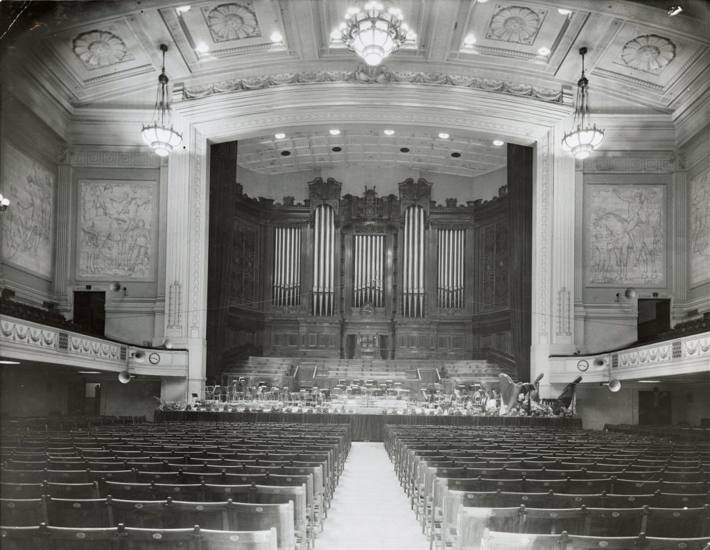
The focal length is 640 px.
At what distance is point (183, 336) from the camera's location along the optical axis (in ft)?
58.3

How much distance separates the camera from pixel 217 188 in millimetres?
19375

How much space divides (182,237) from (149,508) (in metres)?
15.2

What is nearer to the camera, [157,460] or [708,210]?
[157,460]

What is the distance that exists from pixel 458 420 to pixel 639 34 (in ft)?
33.8

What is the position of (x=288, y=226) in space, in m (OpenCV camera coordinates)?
(-2.51, -1.84, 24.12)

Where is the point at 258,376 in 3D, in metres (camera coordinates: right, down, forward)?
(-3.03, 3.19, 20.03)

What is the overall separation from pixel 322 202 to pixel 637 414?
510 inches

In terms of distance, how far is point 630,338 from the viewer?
1809 cm

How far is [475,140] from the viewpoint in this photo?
854 inches

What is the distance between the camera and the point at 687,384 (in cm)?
1655

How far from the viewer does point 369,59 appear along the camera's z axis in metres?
13.3

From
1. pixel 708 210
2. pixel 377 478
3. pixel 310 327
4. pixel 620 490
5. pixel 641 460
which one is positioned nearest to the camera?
pixel 620 490

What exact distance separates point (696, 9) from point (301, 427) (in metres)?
8.22

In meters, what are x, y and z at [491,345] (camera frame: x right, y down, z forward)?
(4.85, 2.48, 22.53)

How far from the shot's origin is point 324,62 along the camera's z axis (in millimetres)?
17953

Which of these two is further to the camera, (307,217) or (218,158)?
(307,217)

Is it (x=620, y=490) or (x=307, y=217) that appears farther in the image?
(x=307, y=217)

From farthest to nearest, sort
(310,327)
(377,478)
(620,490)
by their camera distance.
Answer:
1. (310,327)
2. (377,478)
3. (620,490)

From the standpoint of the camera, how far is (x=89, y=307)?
1808 cm

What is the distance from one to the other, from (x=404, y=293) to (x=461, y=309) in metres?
2.18

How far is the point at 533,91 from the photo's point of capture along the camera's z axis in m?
18.3

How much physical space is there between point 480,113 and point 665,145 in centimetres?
537
